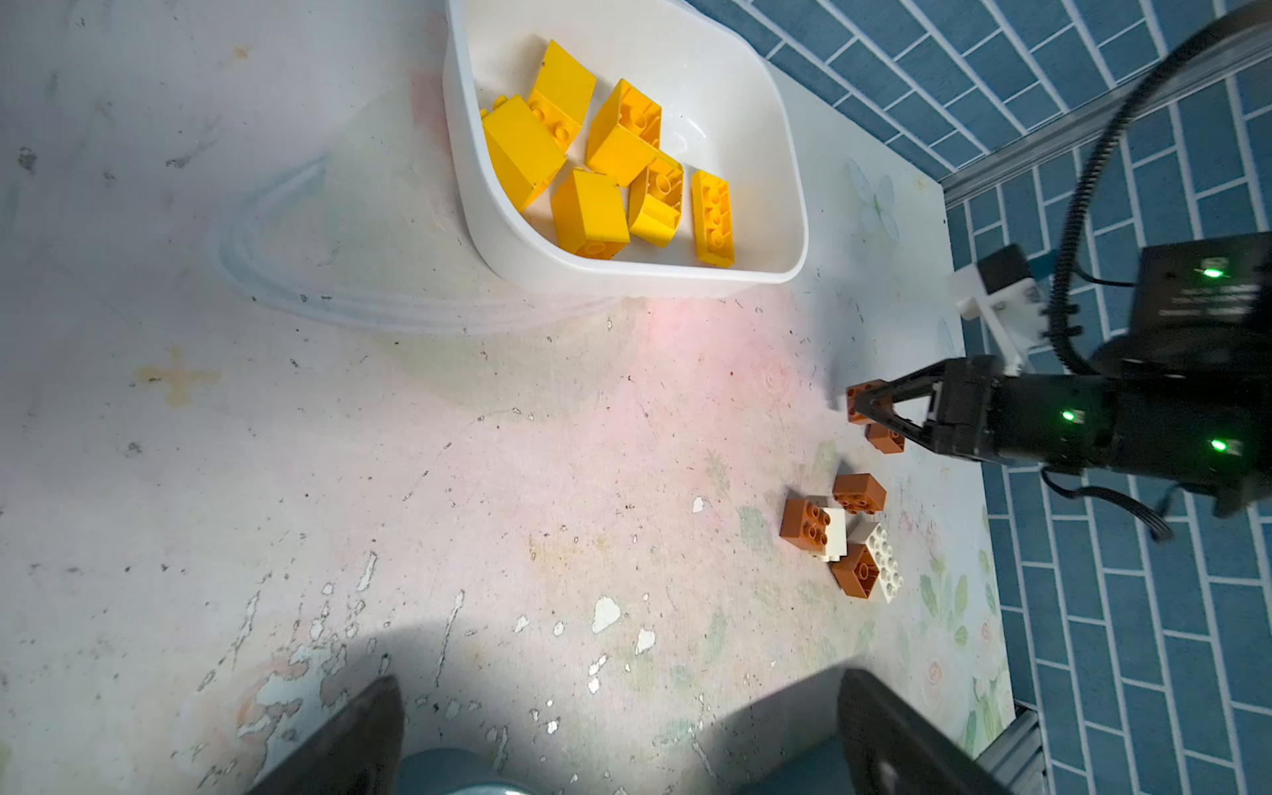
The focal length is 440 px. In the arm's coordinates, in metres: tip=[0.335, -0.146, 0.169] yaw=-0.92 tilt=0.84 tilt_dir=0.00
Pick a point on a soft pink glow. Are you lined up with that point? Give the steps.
Soft pink glow: at (687, 329)
Spot straight below the gripper: (435, 592)
Offset right in the image ≈ 0.170 m
Offset up in the image ≈ 0.166 m
Image right, in the arm's axes = (cos(yaw), sin(yaw)) = (cos(-0.92), sin(-0.92)) = (0.606, -0.796)
Image up, in the arm's axes = (-sin(yaw), cos(yaw)) = (0.796, 0.606)
Move = offset right * image right + offset up * image up = 0.170 * (0.606, -0.796) + 0.166 * (0.796, 0.606) = (0.235, -0.035) m
Goal = tip + move = (0.335, -0.146) + (0.235, -0.035) = (0.570, -0.181) m
Distance to move = sqrt(0.235^2 + (-0.035)^2) = 0.238 m
Lined up (within 0.02 m)? 0.238 >= 0.02, so no
